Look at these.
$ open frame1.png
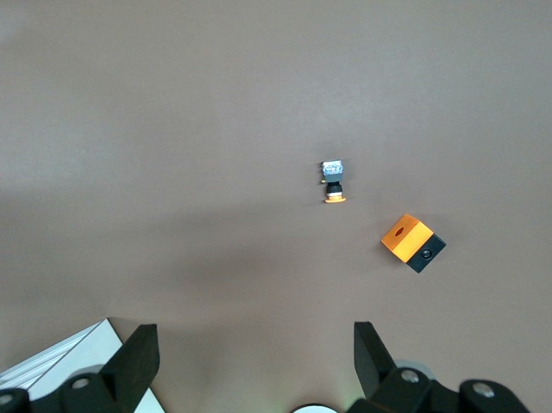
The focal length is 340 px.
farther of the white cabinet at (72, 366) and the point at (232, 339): point at (232, 339)
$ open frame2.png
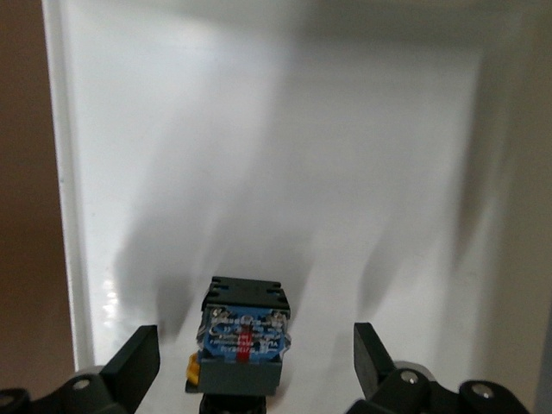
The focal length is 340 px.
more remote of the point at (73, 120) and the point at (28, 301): point at (28, 301)
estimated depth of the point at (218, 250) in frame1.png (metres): 0.669
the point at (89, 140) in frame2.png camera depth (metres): 0.155
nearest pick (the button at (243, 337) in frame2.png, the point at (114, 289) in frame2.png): button at (243, 337) in frame2.png
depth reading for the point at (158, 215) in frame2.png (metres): 0.165
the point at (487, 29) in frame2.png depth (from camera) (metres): 0.162
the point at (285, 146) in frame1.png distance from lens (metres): 0.627
